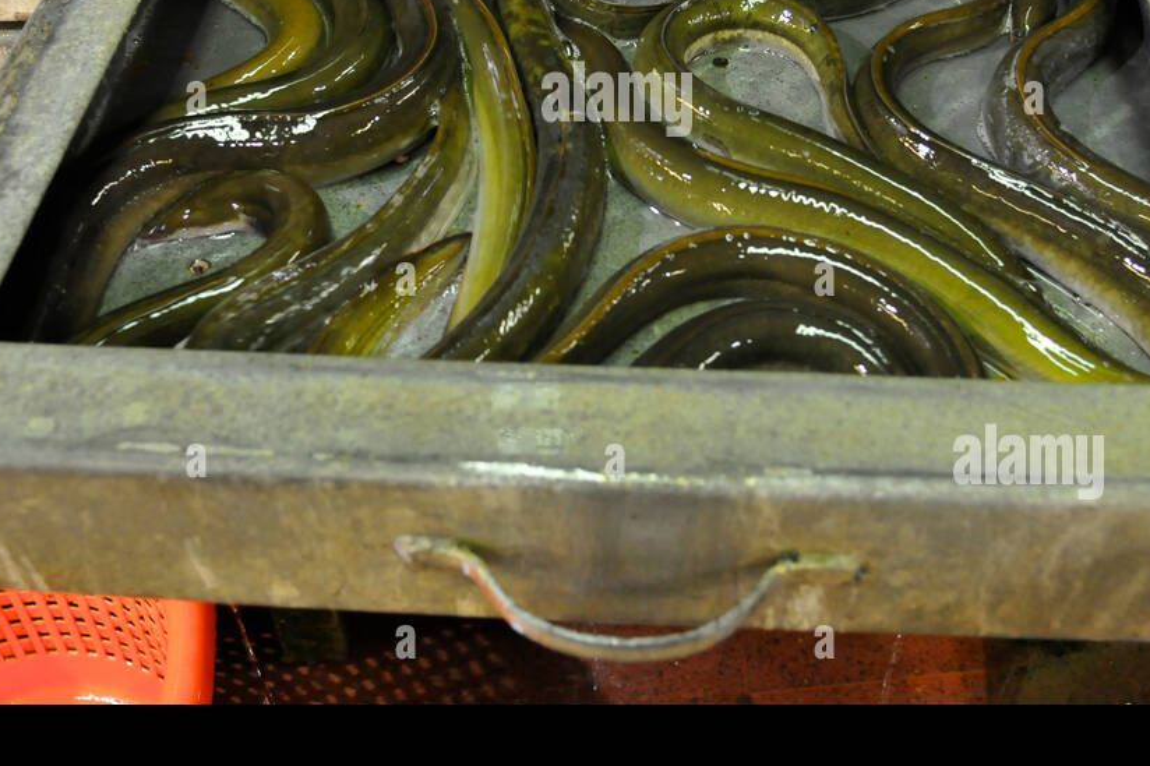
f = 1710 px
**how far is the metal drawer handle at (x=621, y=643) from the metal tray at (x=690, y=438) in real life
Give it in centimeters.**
About 7.1 centimeters.

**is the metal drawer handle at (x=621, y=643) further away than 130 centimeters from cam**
no

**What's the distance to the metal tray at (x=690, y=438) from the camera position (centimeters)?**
56.0 centimeters.

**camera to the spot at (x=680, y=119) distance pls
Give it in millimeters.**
Around 756 millimeters.

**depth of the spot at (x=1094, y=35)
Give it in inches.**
Approximately 30.8 inches.

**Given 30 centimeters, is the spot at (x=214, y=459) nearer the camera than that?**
no

